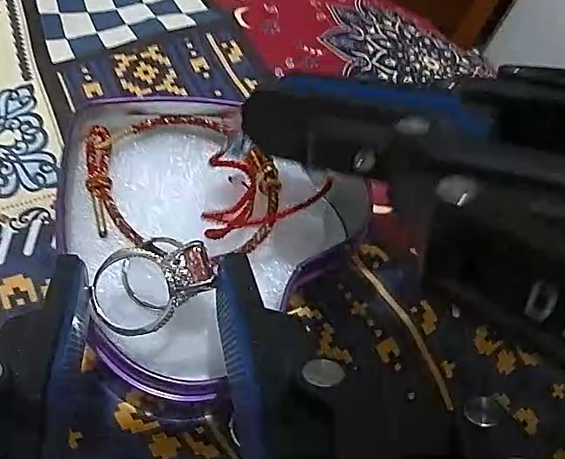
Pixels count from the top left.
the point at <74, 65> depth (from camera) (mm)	205
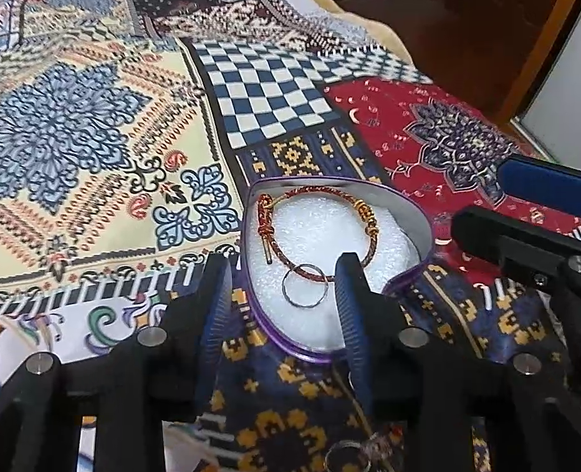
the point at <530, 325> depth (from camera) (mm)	186
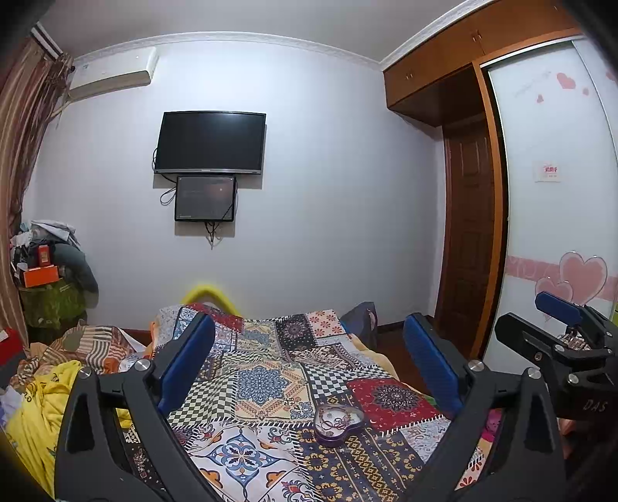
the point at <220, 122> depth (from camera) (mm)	1320
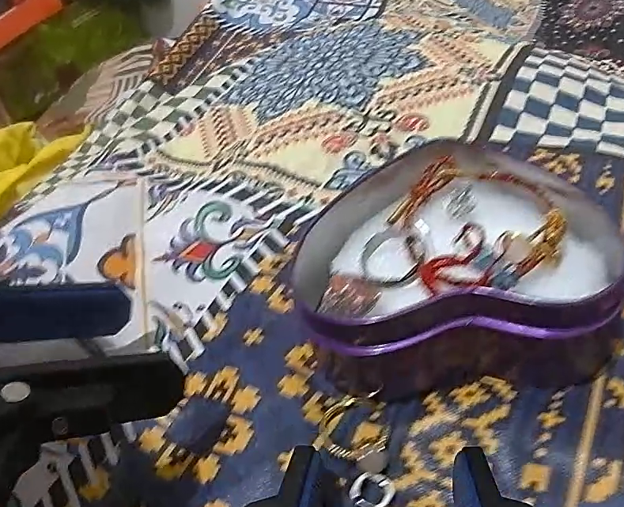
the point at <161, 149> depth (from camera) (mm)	277
